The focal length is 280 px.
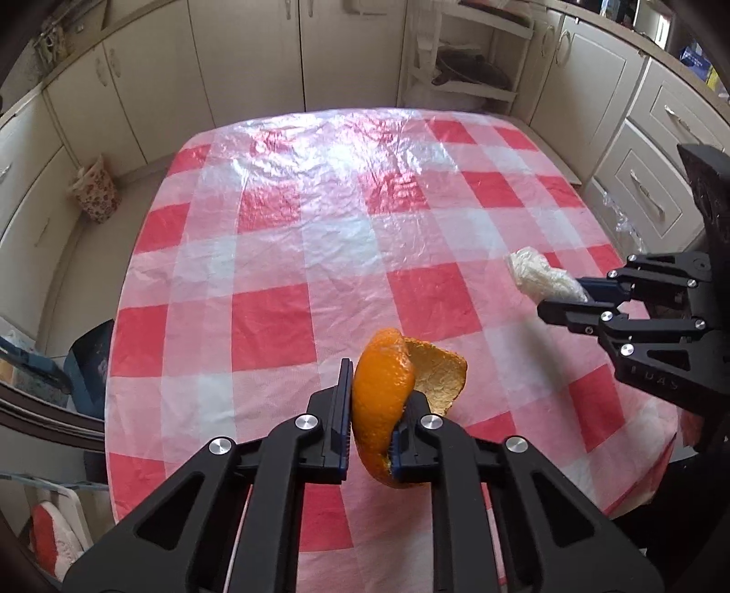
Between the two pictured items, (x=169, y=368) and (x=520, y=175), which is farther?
(x=520, y=175)

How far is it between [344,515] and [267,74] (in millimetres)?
1135

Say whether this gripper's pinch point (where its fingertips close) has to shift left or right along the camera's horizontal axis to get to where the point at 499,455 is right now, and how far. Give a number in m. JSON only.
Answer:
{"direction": "right", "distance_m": 0.039}

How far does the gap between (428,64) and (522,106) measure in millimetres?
364

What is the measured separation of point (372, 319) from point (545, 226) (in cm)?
20.1

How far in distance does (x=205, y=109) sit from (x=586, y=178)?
1.307 meters

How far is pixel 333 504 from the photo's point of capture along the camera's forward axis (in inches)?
4.64

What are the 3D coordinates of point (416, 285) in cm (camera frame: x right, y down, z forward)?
(3.6, -0.7, 18.8)

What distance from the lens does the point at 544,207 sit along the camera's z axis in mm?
243

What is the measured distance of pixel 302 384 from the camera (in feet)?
0.500

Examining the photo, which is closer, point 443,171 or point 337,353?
point 337,353

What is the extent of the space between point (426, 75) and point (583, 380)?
3.080 ft

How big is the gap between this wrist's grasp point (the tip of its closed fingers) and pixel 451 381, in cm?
4.2

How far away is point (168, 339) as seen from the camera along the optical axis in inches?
6.21

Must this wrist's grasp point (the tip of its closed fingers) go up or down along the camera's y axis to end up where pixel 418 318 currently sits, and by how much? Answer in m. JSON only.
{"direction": "up", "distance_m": 0.021}

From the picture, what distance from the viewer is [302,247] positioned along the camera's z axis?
0.658 ft

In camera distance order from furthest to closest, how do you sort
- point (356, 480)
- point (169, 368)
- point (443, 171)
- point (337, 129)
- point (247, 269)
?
point (337, 129) > point (443, 171) > point (247, 269) > point (169, 368) > point (356, 480)

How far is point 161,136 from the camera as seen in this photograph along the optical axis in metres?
0.782

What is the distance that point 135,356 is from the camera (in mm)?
148

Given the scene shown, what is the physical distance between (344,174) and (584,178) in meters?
0.768

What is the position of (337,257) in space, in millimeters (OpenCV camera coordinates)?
(-18, -27, 197)

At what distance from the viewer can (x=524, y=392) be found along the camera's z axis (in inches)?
5.98

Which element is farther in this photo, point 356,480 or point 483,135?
point 483,135

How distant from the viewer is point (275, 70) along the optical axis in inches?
28.12

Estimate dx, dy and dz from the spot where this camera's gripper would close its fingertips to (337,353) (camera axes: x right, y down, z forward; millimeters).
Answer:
(-15, -1, 33)

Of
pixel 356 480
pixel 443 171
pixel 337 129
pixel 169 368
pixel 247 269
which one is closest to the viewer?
pixel 356 480

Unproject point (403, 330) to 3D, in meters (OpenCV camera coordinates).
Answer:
(0.025, 0.022, 0.172)
